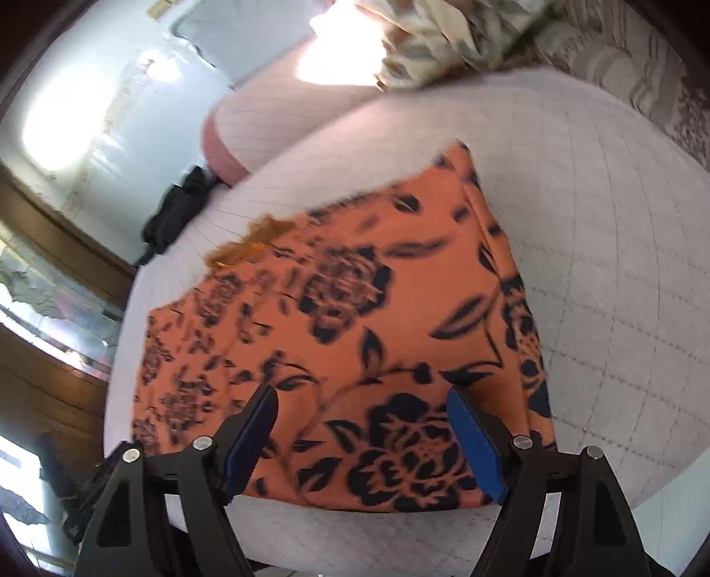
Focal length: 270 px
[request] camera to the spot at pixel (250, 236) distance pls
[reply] It's roughly 31.5 centimetres from the lens.
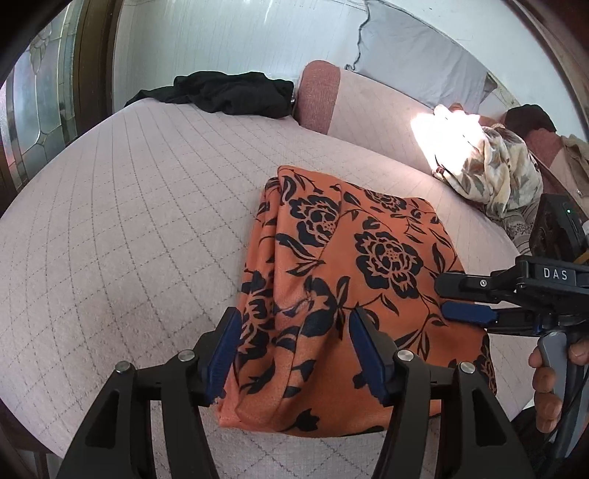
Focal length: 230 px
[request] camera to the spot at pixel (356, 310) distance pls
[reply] It's roughly 10.7 centimetres from the lens.
